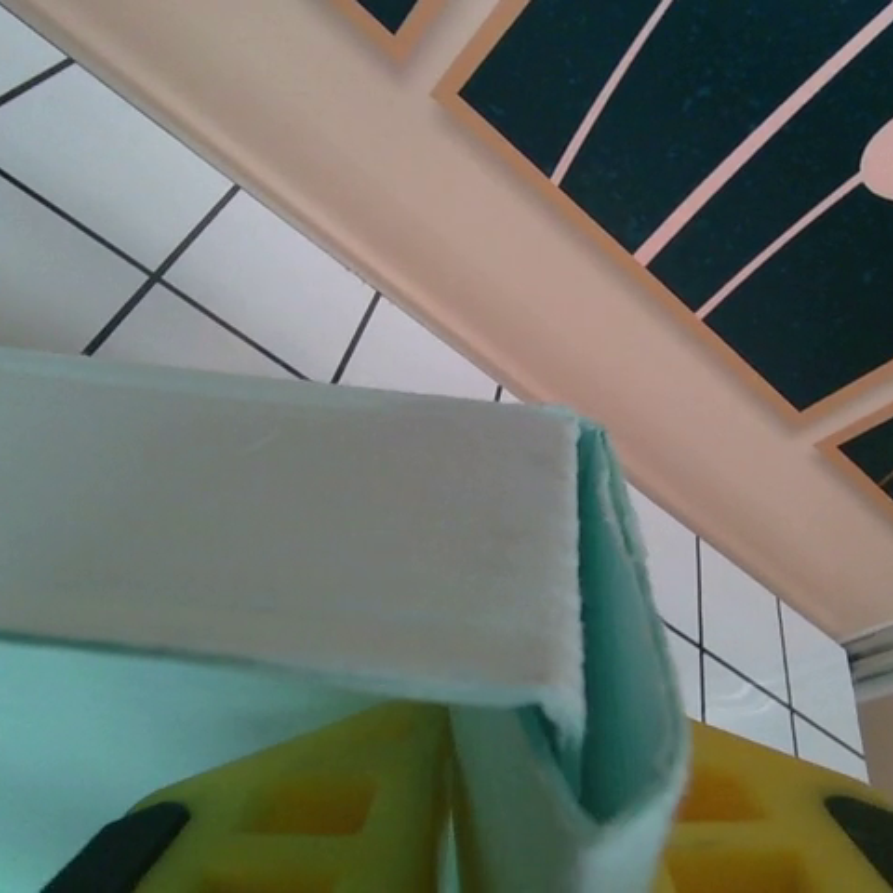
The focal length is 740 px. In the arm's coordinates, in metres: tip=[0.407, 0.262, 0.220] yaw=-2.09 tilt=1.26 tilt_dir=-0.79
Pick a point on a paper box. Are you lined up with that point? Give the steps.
Paper box: pixel (226, 521)
Spot straight below the gripper: below the image
Offset right in the image ≈ -0.041 m
Offset up in the image ≈ 0.010 m
Image right, in the arm's axes = (cos(yaw), sin(yaw)) = (cos(-2.09), sin(-2.09)) = (-0.496, -0.868)
Image up, in the arm's axes = (-sin(yaw), cos(yaw)) = (0.868, -0.496)
Move = offset right × image right + offset up × image up = -0.041 × (-0.496, -0.868) + 0.010 × (0.868, -0.496) = (0.029, 0.031) m
Goal = tip + move = (0.407, 0.262) + (0.029, 0.031) = (0.436, 0.293) m
Distance to move = √(0.029² + 0.031²) = 0.042 m
Lined up (within 0.02 m)? 0.042 ≥ 0.02, so no
